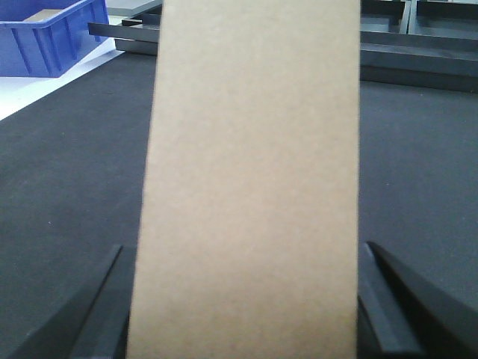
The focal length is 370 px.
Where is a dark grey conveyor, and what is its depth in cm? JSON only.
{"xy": [68, 165], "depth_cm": 71.1}
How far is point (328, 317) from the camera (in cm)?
8.5
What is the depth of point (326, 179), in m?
0.089
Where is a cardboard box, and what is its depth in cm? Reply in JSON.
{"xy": [246, 188], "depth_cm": 8.9}
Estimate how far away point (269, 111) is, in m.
0.092
